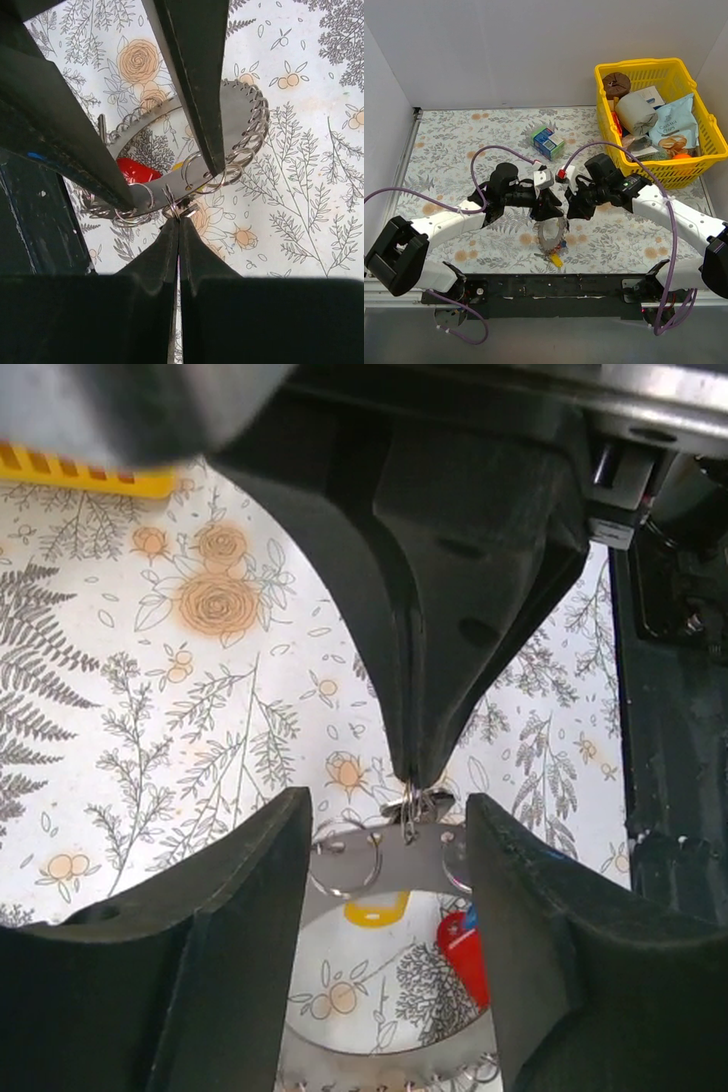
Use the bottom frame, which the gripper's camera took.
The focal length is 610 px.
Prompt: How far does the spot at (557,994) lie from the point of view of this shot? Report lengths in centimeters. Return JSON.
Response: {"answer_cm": 6.8}

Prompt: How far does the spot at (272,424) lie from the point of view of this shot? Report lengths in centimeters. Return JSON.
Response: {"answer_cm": 8.1}

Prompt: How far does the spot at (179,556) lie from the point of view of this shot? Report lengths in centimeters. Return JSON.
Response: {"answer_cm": 34.3}

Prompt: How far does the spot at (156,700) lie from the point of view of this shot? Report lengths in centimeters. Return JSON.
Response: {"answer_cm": 30.5}

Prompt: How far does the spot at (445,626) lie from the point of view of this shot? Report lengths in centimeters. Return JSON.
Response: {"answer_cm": 11.5}

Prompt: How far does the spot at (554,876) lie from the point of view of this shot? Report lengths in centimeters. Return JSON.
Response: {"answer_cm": 8.9}

